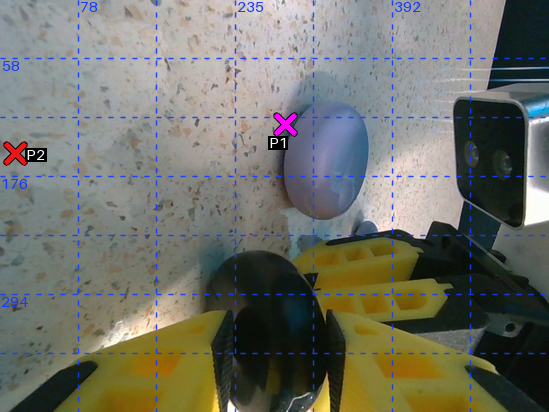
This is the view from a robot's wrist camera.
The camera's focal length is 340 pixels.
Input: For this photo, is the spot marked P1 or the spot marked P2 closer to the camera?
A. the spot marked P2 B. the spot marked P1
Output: A
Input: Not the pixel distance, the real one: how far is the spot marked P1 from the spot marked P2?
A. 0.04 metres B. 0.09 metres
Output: B
